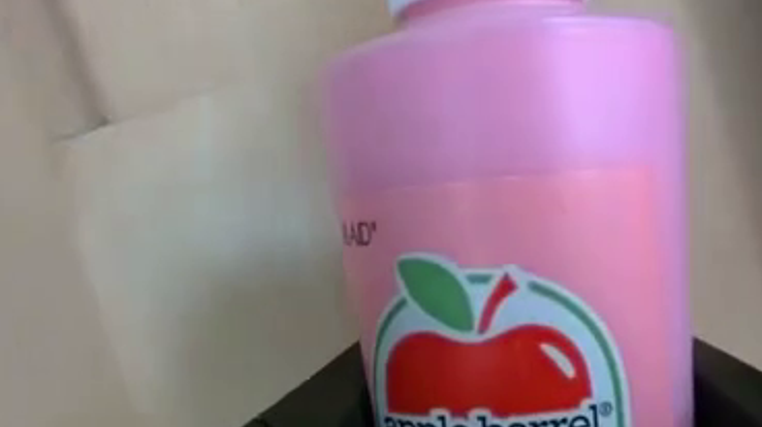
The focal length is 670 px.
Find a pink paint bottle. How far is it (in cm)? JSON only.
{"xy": [509, 151], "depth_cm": 7.2}
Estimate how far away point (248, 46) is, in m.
0.127
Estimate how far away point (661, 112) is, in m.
0.079
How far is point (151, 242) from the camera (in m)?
0.130
